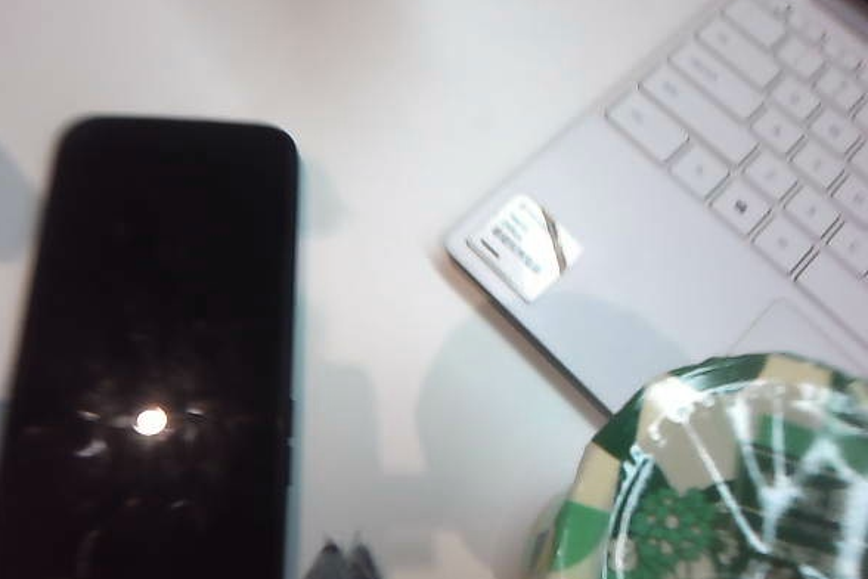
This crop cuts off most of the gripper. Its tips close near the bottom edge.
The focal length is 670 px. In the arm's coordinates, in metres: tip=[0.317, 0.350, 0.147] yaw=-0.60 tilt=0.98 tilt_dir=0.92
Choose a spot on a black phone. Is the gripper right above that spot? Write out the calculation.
Black phone: pixel (138, 511)
Where the gripper would land: (347, 573)
Offset right in the image ≈ -0.058 m
Offset up in the image ≈ 0.015 m
Image right, in the arm's axes = (cos(yaw), sin(yaw)) = (cos(-0.60), sin(-0.60)) = (0.825, -0.565)
Image up, in the arm's axes = (-sin(yaw), cos(yaw)) = (0.565, 0.825)
Move = offset right × image right + offset up × image up = -0.058 × (0.825, -0.565) + 0.015 × (0.565, 0.825) = (-0.039, 0.045) m
New position = tip + move = (0.317, 0.350) + (-0.039, 0.045) = (0.278, 0.395) m
Distance to move = √((-0.039)² + 0.045²) = 0.060 m
Lined up (within 0.02 m)? 0.060 ≥ 0.02, so no
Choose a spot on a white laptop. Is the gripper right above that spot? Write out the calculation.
White laptop: pixel (685, 228)
Where the gripper would land: (347, 573)
Offset right in the image ≈ 0.112 m
Offset up in the image ≈ 0.114 m
Image right, in the arm's axes = (cos(yaw), sin(yaw)) = (cos(-0.60), sin(-0.60)) = (0.825, -0.565)
Image up, in the arm's axes = (-sin(yaw), cos(yaw)) = (0.565, 0.825)
Move = offset right × image right + offset up × image up = 0.112 × (0.825, -0.565) + 0.114 × (0.565, 0.825) = (0.157, 0.031) m
New position = tip + move = (0.317, 0.350) + (0.157, 0.031) = (0.474, 0.381) m
Distance to move = √(0.157² + 0.031²) = 0.160 m
Lined up (within 0.02 m)? 0.160 ≥ 0.02, so no
